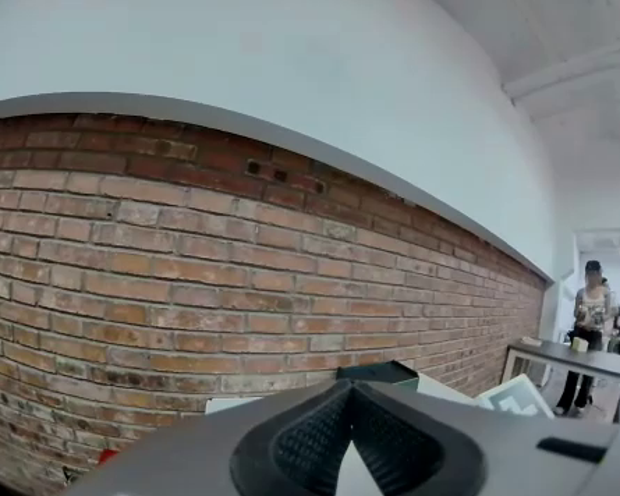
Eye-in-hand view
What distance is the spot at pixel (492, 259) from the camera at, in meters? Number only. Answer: 1.006
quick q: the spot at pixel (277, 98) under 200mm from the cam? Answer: No.
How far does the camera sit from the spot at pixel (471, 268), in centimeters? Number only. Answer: 91.2
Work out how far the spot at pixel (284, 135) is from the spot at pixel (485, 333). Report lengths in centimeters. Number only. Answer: 147.8
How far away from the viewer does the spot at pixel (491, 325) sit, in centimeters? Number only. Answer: 98.9
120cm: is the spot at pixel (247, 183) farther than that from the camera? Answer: No.
